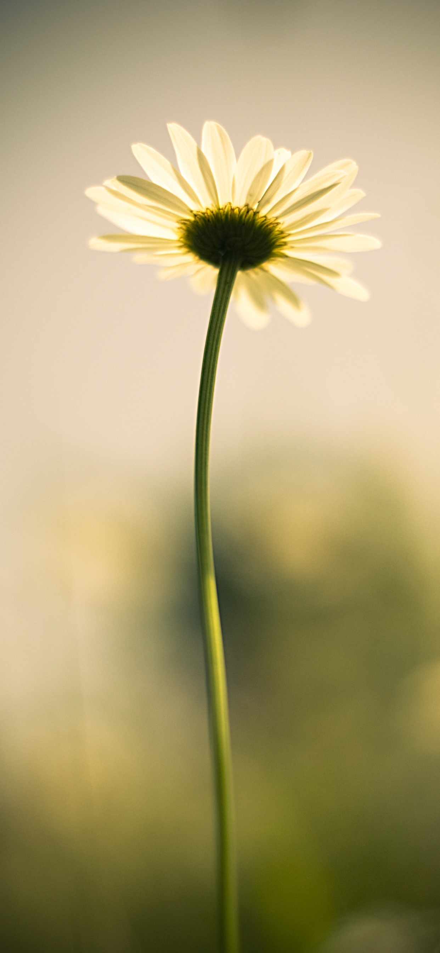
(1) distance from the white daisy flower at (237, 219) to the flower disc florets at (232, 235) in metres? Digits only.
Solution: 0.003
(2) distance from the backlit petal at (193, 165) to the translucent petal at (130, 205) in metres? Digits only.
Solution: 0.011
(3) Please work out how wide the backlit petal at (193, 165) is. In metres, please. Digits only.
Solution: 0.004
